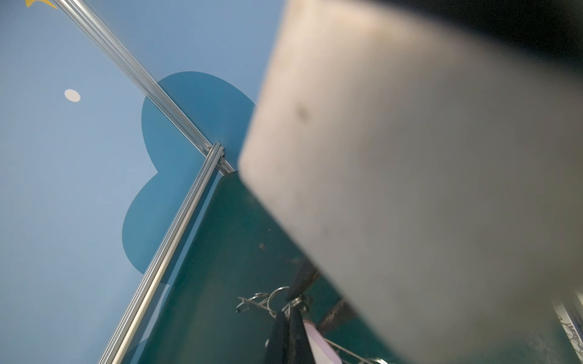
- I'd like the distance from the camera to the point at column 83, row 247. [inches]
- It's about 16.3 inches away.
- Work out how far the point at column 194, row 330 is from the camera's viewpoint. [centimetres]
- 44.5 centimetres or so.
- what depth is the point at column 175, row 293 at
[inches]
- About 21.2 inches from the camera.
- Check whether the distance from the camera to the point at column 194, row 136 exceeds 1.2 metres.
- No.
